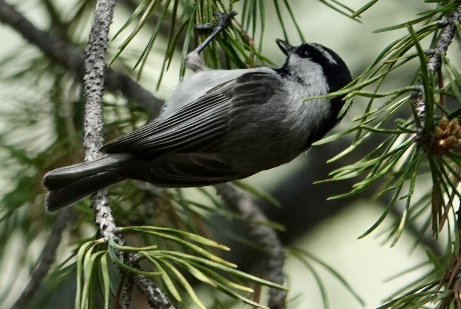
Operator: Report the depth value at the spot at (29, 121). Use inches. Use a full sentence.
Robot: Seen from the camera, the spot at (29, 121) lies at a depth of 12.9in.
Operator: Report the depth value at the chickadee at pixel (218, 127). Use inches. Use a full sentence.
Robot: Seen from the camera, the chickadee at pixel (218, 127) lies at a depth of 11.7in.
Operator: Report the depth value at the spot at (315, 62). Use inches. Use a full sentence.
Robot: Seen from the camera, the spot at (315, 62) lies at a depth of 12.4in.
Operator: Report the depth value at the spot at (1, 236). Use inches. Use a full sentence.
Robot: Seen from the camera, the spot at (1, 236) lies at a depth of 12.5in.
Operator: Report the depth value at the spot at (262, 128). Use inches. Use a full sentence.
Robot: Seen from the camera, the spot at (262, 128) lies at a depth of 11.6in.
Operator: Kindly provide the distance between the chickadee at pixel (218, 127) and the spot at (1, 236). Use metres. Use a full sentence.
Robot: As the crow flies, the chickadee at pixel (218, 127) to the spot at (1, 236) is 0.096m.
